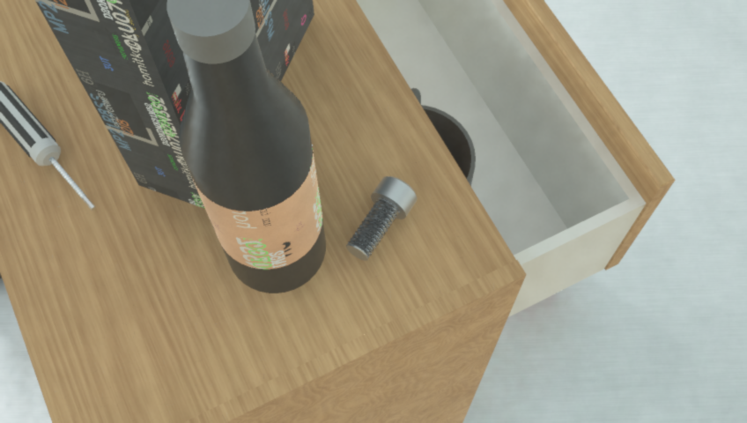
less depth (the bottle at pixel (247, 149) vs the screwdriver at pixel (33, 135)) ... the bottle
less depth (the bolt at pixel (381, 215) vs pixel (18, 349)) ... the bolt at pixel (381, 215)
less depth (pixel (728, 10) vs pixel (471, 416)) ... pixel (471, 416)
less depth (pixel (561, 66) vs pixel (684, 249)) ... pixel (561, 66)
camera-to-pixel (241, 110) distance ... 357mm
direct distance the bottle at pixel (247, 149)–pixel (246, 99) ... 28mm
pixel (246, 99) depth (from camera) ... 352mm
